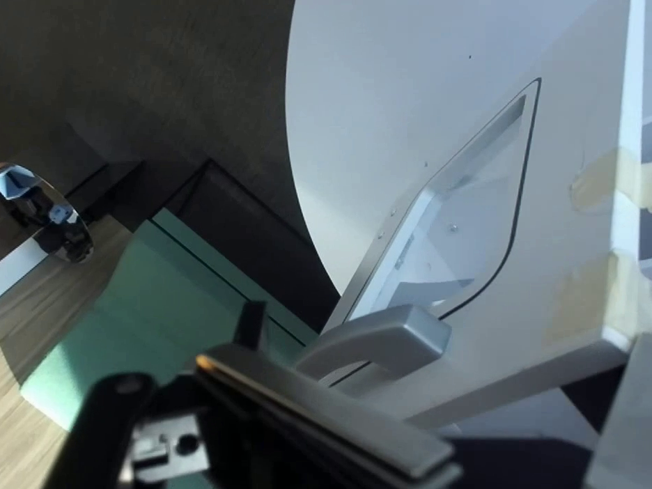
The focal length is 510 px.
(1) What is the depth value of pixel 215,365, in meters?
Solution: 0.103
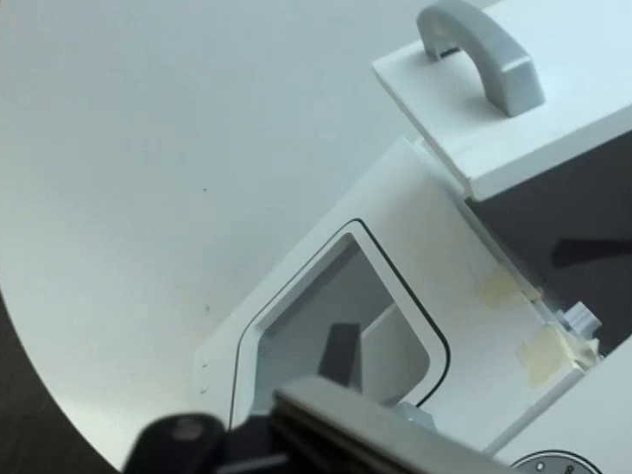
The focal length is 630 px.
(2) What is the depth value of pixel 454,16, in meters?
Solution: 0.251
